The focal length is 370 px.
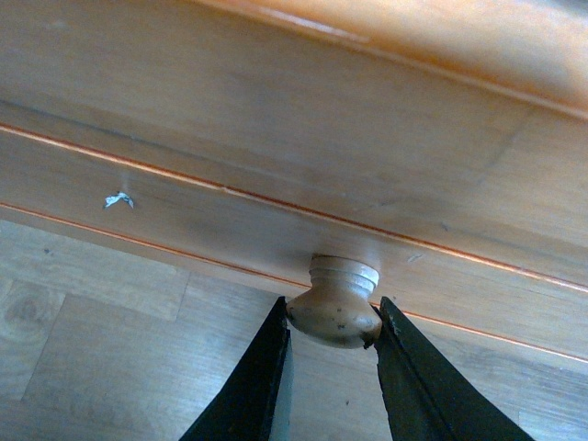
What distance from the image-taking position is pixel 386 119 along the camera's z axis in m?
0.054

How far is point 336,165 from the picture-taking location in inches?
2.58

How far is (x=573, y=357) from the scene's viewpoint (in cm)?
13.4

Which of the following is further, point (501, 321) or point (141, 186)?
point (501, 321)

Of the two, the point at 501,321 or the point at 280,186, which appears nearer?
the point at 280,186

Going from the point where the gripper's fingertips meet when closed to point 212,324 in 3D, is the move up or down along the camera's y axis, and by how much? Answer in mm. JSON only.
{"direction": "down", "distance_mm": 85}

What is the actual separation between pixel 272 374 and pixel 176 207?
0.041 metres

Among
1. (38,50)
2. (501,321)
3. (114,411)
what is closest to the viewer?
(38,50)

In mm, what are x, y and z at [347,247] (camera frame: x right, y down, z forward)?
(12, 5, 87)

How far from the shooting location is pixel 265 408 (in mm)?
62

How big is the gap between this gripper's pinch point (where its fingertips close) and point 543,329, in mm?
69

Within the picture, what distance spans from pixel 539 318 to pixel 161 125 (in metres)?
0.108

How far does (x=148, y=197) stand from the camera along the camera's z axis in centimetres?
7.9

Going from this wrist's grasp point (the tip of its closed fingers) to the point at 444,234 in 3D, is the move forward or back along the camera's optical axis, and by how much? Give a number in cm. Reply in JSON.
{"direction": "back", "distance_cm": 2.8}

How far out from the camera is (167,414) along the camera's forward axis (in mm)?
361

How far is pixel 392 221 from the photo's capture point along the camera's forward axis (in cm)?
7.2

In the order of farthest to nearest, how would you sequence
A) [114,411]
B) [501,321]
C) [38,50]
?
[114,411]
[501,321]
[38,50]

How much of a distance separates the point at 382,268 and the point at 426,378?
0.099 feet

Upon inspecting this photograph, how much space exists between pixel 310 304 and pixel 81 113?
0.061m

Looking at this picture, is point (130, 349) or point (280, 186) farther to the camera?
point (130, 349)

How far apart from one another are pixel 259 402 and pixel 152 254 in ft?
0.284

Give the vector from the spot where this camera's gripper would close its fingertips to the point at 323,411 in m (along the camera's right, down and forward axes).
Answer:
(0.022, 0.170, 0.275)

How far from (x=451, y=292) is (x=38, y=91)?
105 mm

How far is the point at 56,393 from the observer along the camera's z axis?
0.358 m

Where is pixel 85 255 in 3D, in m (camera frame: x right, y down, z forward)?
(-0.232, 0.034, 0.402)

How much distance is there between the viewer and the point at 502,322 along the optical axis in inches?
4.46

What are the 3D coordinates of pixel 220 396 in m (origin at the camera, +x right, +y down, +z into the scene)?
(-0.013, 0.031, 0.065)
